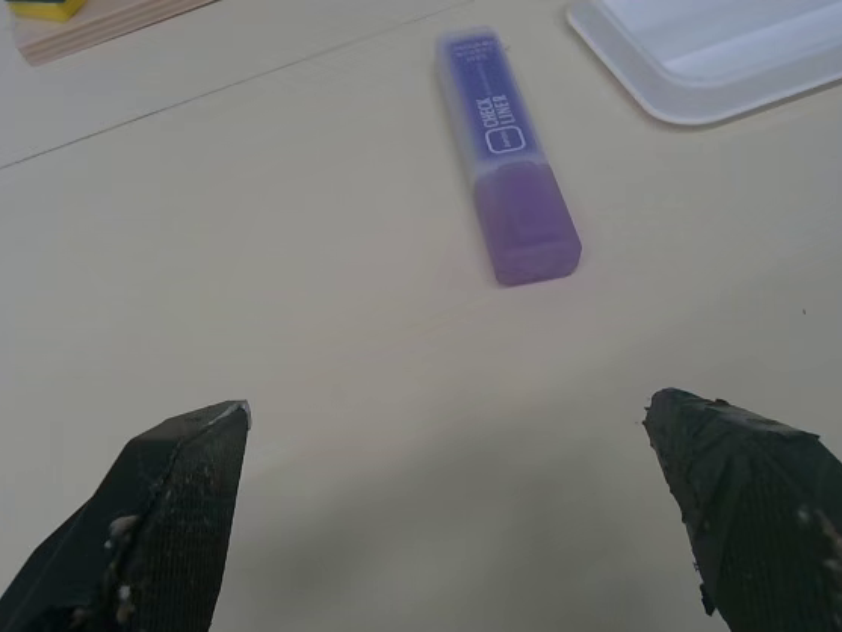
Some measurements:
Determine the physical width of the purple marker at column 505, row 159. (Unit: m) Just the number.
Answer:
0.025
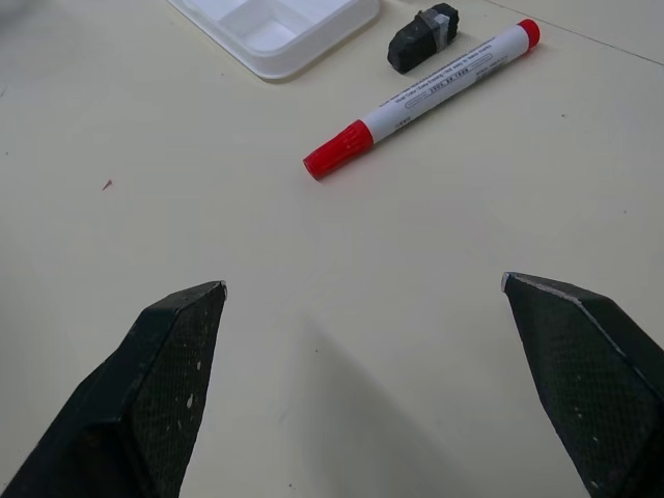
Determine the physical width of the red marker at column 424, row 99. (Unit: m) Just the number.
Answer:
0.015
